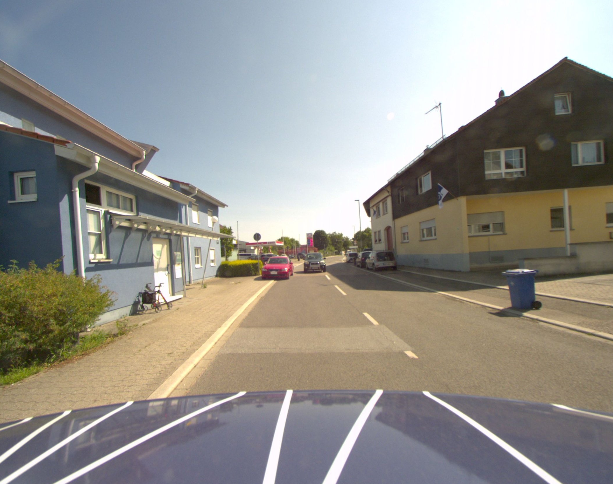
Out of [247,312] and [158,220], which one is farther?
[158,220]

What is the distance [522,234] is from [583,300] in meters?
10.3

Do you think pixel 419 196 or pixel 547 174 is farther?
pixel 419 196

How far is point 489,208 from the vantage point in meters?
16.5

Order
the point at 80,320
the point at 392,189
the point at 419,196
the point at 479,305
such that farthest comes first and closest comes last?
1. the point at 392,189
2. the point at 419,196
3. the point at 479,305
4. the point at 80,320

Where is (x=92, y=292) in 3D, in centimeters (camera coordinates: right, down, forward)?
(-401, 94, 467)

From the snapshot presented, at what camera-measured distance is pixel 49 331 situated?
385cm

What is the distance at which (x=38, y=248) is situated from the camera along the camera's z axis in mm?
5052

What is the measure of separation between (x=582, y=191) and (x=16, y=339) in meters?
23.2

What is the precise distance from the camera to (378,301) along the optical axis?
30.0 ft

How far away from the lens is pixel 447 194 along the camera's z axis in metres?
15.3

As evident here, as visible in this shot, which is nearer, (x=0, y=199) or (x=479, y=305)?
(x=0, y=199)

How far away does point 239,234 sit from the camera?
37235 mm

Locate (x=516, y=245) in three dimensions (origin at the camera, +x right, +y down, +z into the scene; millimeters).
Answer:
(12101, 238, 16232)

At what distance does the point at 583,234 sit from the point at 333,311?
55.0 feet

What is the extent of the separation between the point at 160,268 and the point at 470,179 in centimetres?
1572

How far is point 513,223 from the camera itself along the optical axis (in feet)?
53.4

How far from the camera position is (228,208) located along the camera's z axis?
20.8 meters

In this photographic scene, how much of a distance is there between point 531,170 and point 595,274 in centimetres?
640

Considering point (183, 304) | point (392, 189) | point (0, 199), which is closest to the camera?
point (0, 199)

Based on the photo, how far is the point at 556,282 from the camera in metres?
10.4

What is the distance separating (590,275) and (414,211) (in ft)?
34.4

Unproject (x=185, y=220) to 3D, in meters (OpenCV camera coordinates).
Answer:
(-6.97, -1.23, 14.91)
